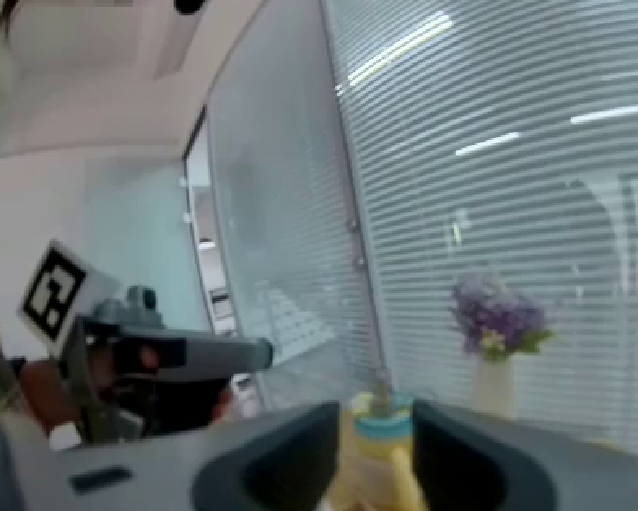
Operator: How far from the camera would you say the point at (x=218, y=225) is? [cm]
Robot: 142.4 cm
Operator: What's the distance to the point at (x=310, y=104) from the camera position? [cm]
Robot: 70.1 cm
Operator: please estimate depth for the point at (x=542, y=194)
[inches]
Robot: 11.4 in
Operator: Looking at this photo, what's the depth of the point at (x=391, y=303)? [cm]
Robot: 55.7 cm
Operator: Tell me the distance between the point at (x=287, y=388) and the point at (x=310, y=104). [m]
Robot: 1.152 m
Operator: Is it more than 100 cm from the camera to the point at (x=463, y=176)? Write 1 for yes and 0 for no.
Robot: 0
